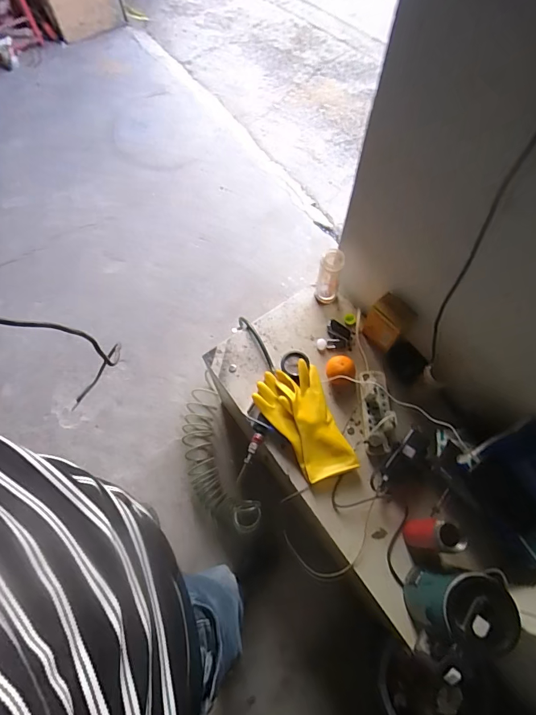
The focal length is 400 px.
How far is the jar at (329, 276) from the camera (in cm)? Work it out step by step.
Edge pixels: (335, 248), (323, 304)
Physical size across the line of sight ≈ 13.8 cm
Apparent size = sqrt((335 - 323)^2 + (304 - 248)^2) = 57 px
Depth = focal length * physical size / apparent size = 400 * 13.8 / 57 = 96.8 cm
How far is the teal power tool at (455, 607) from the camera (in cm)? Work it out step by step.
Edge pixels: (407, 612), (519, 612)
Physical size across the line of sight ≈ 18.1 cm
Apparent size = 519 - 407 = 112 px
Depth = focal length * physical size / apparent size = 400 * 18.1 / 112 = 64.6 cm
